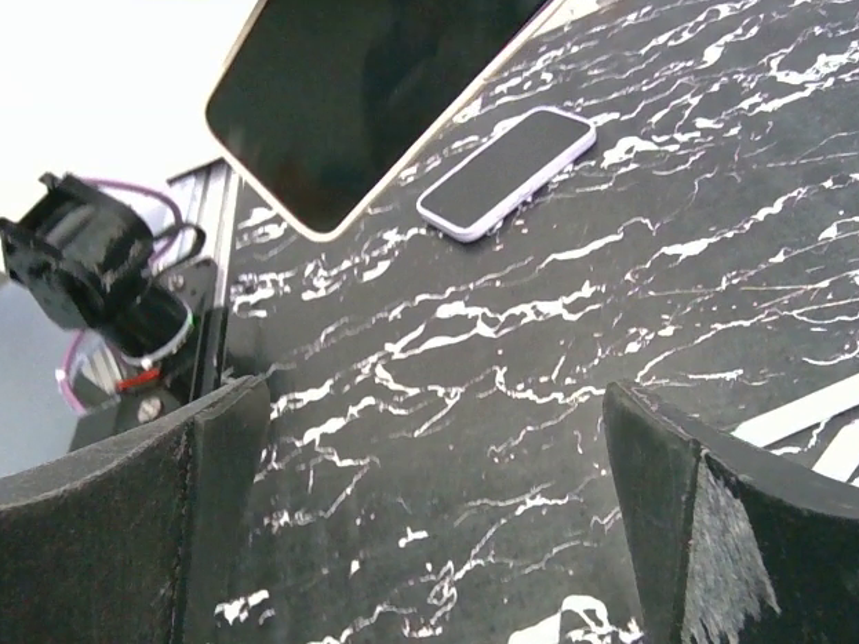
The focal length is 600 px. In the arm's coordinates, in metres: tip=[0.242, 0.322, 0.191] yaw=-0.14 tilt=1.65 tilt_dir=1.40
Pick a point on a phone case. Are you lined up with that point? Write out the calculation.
Phone case: pixel (469, 233)
Going straight down, the gripper lands at: (571, 616)
Error right in the picture ≈ -0.035 m
Error up in the picture ≈ 0.273 m
Picture right, in the arm's axes = (cos(yaw), sin(yaw)) = (cos(-0.14), sin(-0.14)) = (0.990, -0.140)
Picture up, in the arm's axes = (-sin(yaw), cos(yaw)) = (0.140, 0.990)
Move = error right * picture right + error up * picture up = -0.035 * (0.990, -0.140) + 0.273 * (0.140, 0.990) = (0.004, 0.275) m
Target = tip + move = (0.242, 0.322) + (0.004, 0.275) = (0.246, 0.597) m
Distance to move = sqrt(0.004^2 + 0.275^2) = 0.275 m
Lined up (within 0.02 m)? 0.275 >= 0.02, so no
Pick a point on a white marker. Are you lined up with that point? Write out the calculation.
White marker: pixel (793, 415)
Going straight down, the gripper lands at: (571, 616)
Error right in the picture ≈ 0.121 m
Error up in the picture ≈ 0.074 m
Picture right, in the arm's axes = (cos(yaw), sin(yaw)) = (cos(-0.14), sin(-0.14)) = (0.990, -0.140)
Picture up, in the arm's axes = (-sin(yaw), cos(yaw)) = (0.140, 0.990)
Move = error right * picture right + error up * picture up = 0.121 * (0.990, -0.140) + 0.074 * (0.140, 0.990) = (0.130, 0.056) m
Target = tip + move = (0.242, 0.322) + (0.130, 0.056) = (0.372, 0.378) m
Distance to move = sqrt(0.130^2 + 0.056^2) = 0.142 m
Lined up (within 0.02 m)? 0.142 >= 0.02, so no
